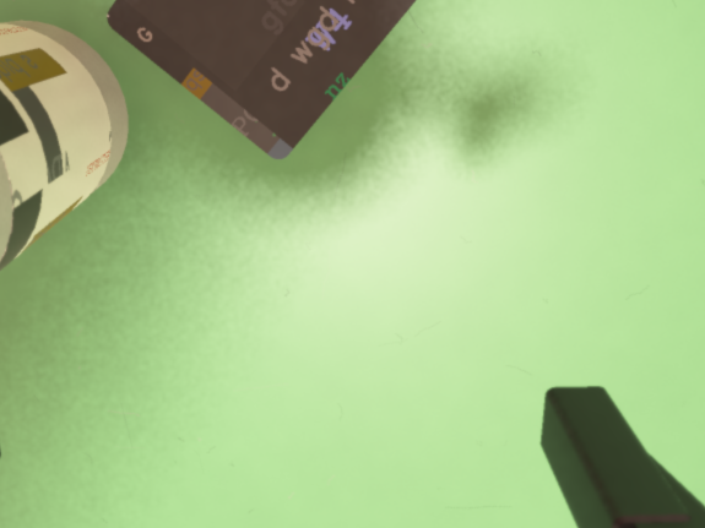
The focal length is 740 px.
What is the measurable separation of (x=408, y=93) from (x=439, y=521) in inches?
5.15

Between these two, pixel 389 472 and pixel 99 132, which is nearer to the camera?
pixel 99 132

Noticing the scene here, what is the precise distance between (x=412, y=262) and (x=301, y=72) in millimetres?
57

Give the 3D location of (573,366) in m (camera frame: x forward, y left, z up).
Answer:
(0.211, -0.063, -0.029)

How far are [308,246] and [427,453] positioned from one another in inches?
2.91

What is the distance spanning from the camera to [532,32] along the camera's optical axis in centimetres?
17.8

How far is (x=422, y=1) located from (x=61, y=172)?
0.091m

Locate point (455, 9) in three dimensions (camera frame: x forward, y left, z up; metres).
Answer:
(0.176, -0.024, 0.060)

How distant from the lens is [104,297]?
201 mm

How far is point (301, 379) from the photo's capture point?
8.32 inches

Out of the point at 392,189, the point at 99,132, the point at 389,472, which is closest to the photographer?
the point at 99,132

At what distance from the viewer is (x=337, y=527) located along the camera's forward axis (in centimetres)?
23.0

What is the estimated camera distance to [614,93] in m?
0.184

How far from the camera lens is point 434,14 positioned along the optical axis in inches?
6.95

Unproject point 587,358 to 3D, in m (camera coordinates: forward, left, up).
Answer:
(0.210, -0.066, -0.027)

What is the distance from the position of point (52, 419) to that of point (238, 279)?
7.2cm

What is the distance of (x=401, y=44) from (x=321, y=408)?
4.07 inches

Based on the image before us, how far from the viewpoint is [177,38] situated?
0.580 feet

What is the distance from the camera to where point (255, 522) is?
0.751ft

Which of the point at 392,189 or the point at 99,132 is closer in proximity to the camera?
the point at 99,132

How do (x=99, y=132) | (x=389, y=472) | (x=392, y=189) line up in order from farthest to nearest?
1. (x=389, y=472)
2. (x=392, y=189)
3. (x=99, y=132)

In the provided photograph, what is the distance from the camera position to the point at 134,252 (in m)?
0.197
